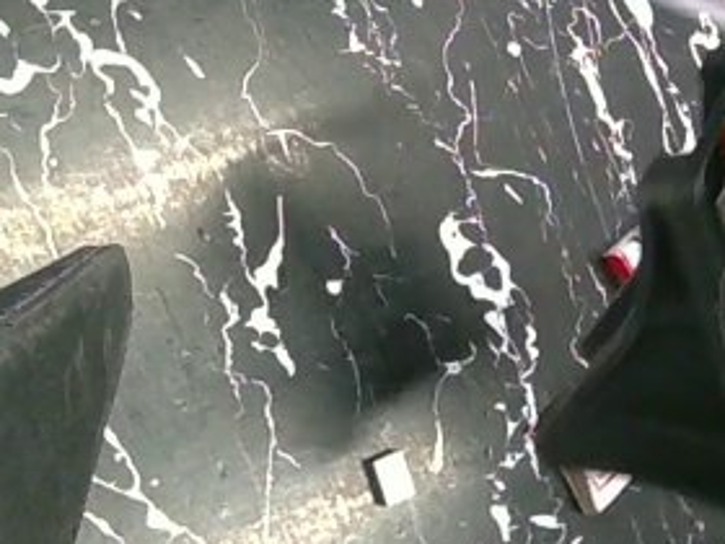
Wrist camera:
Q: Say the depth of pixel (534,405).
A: Around 41.2 cm.
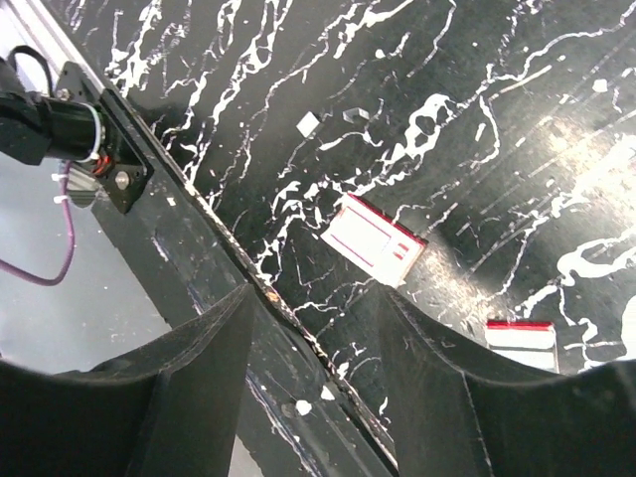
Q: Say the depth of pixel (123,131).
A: Around 41.9 cm.
